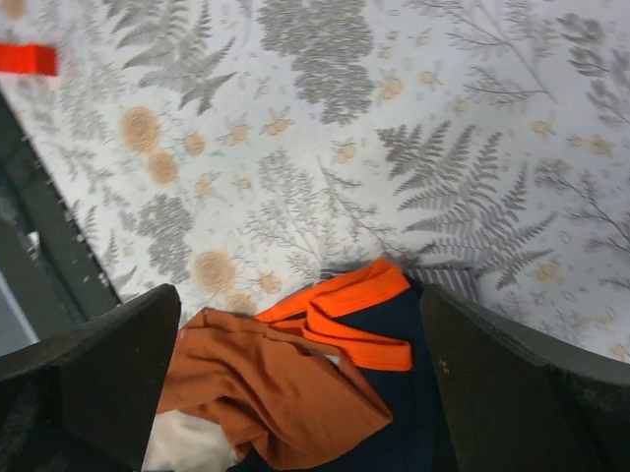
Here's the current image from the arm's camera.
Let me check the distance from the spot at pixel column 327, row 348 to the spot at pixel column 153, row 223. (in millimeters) Estimated: 204 millimeters.
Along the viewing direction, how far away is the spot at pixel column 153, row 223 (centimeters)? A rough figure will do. Maybe 40 centimeters.
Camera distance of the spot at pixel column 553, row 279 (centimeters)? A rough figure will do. Its depth is about 33 centimeters.
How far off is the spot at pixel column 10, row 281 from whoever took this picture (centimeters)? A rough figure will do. Roughly 45 centimeters from the viewpoint.
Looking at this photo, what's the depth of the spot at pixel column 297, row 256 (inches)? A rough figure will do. 15 inches, roughly.
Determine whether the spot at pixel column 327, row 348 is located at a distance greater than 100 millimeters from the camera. Yes.
